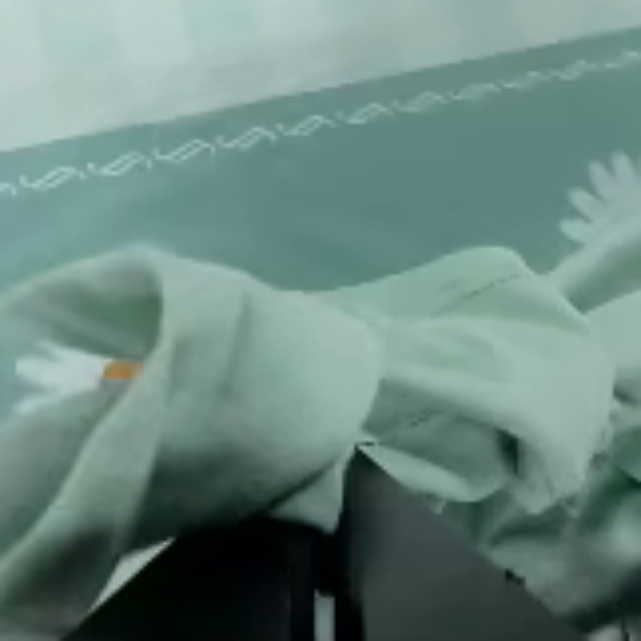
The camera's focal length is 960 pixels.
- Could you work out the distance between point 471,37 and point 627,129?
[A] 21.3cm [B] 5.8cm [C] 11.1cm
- C
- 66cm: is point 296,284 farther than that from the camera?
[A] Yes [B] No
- B
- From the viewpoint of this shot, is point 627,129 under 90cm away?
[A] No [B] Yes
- B
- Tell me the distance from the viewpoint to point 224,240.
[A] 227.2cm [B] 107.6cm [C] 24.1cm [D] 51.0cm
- D
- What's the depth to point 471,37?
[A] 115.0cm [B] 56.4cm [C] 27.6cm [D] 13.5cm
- B
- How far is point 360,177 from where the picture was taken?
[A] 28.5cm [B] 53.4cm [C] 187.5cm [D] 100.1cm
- B
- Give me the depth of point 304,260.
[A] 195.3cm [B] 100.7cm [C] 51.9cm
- C
